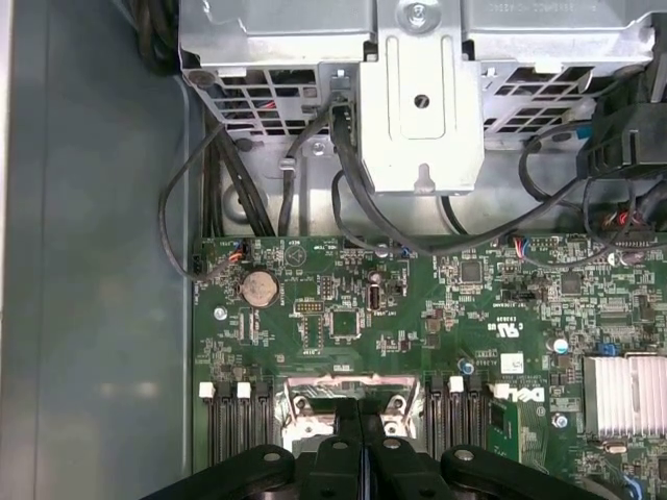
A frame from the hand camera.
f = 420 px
| width of the round coin battery | 23 millimetres |
| farther of the finned silver heatsink and the grey metal drive cage | the finned silver heatsink |
| the round coin battery camera distance | 235 millimetres |
